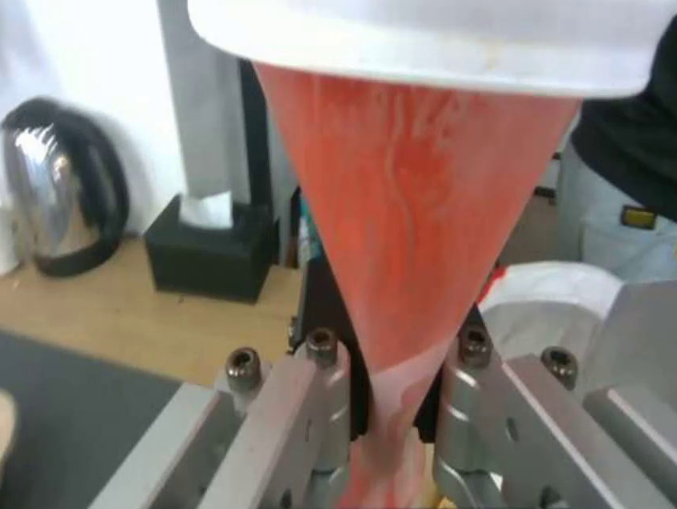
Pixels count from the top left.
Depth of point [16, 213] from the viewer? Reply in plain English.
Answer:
The estimated depth of point [16, 213] from the camera is 28.0 in.
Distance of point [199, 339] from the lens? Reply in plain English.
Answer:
Measured from the camera, point [199, 339] is 26.1 in away.
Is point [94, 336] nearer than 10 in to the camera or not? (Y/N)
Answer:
N
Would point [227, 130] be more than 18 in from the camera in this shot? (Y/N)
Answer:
Y
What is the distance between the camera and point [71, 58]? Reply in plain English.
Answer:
The photo places point [71, 58] at a depth of 28.0 in.
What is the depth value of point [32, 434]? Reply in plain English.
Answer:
In this image, the depth of point [32, 434] is roughly 20.9 in.
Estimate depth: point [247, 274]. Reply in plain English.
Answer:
Point [247, 274] sits 27.4 in from the camera.
